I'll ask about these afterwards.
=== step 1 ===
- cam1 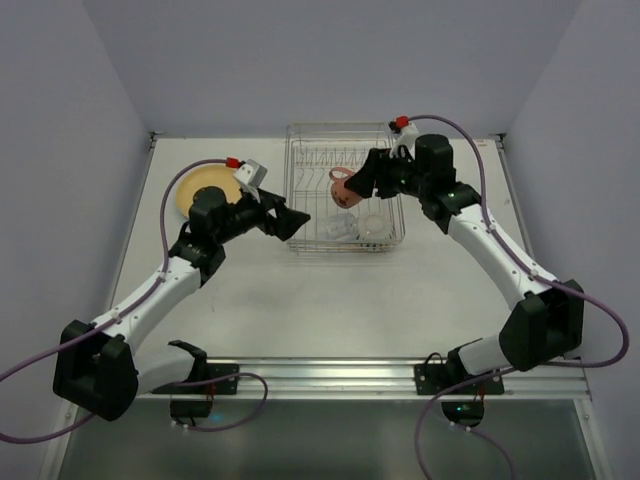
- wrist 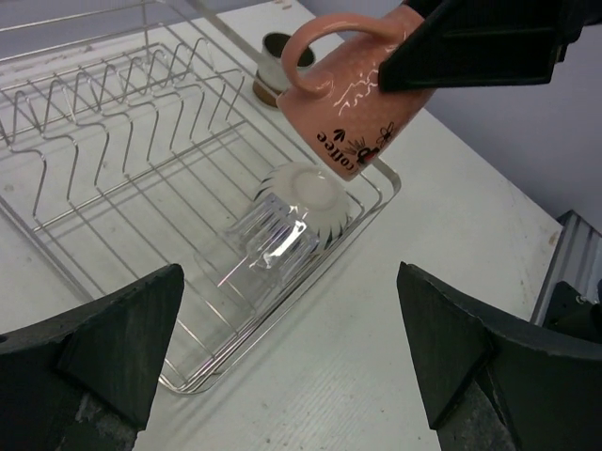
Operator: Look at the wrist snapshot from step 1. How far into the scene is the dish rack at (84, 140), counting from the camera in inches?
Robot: 16.3 inches, roughly.
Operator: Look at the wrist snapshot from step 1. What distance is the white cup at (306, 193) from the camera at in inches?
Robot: The white cup at (306, 193) sits about 15.1 inches away.
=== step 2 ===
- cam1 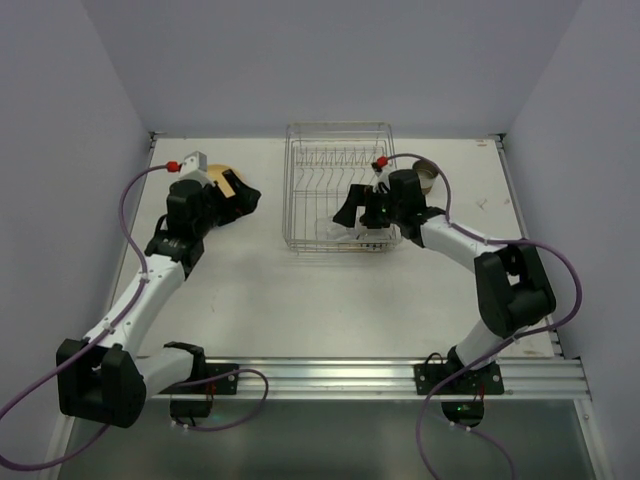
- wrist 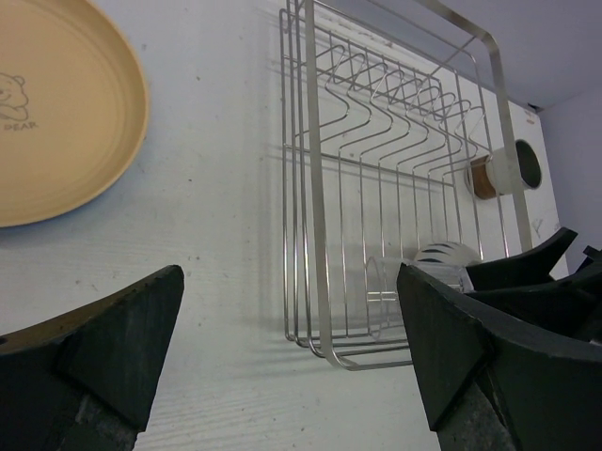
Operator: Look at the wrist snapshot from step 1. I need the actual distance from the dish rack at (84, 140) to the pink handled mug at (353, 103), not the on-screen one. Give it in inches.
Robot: approx 14.1 inches
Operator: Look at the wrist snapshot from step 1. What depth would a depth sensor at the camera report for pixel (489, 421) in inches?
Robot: Around 3.1 inches.
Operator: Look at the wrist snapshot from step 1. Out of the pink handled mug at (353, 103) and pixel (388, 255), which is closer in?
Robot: The closer one is the pink handled mug at (353, 103).
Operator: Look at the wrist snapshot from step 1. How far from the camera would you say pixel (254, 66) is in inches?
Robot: About 23.2 inches from the camera.
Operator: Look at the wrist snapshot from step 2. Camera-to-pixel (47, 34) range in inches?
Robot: It's about 10.9 inches away.
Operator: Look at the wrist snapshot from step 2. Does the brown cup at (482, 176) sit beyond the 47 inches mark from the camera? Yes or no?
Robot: No
